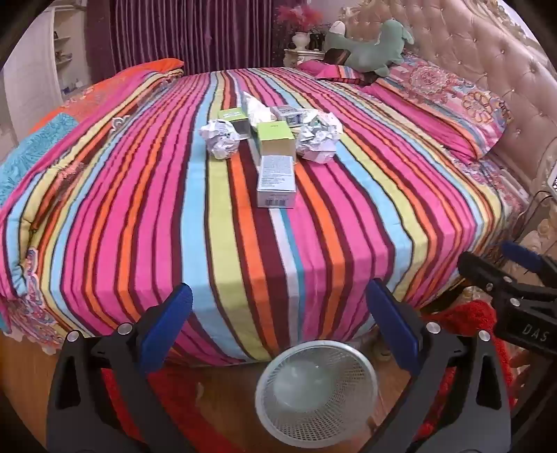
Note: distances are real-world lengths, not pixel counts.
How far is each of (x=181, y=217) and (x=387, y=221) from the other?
290 millimetres

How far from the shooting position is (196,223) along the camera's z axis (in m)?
0.265

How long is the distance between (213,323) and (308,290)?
13.1 centimetres

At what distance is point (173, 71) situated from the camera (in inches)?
42.65

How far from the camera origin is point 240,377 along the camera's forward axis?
52.4cm

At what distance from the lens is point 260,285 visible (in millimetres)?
234

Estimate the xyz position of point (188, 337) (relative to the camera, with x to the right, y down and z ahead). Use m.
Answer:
(-0.132, 0.162, 0.264)

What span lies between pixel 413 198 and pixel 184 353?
0.477 m

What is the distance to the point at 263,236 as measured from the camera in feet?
0.850

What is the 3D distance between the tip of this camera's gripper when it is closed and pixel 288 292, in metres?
0.121

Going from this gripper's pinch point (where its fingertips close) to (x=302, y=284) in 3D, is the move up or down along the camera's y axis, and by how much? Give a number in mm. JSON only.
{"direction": "down", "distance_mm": 34}

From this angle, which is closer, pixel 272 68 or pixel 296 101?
pixel 296 101

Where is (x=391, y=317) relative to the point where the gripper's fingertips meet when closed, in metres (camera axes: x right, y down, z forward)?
(0.051, 0.006, -0.051)

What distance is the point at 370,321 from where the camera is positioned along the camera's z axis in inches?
14.77

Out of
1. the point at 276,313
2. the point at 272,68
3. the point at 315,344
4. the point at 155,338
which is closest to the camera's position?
the point at 155,338

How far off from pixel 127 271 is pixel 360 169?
15.83 inches

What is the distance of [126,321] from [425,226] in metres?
0.467

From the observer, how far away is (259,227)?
26.5cm

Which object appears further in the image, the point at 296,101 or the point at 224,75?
the point at 224,75

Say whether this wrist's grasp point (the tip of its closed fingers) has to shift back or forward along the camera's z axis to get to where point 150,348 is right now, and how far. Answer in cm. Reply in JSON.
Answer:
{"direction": "back", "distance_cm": 7.0}

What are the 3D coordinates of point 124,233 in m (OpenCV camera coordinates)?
(-0.220, 0.011, 0.249)

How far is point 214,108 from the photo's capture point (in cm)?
55.9

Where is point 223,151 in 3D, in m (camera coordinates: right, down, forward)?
(-0.092, -0.127, 0.339)

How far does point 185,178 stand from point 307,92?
2.193ft

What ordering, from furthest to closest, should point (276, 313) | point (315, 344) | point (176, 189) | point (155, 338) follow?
point (315, 344) > point (176, 189) > point (276, 313) > point (155, 338)

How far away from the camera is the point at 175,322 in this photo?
0.283ft

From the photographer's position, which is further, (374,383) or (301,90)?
(301,90)
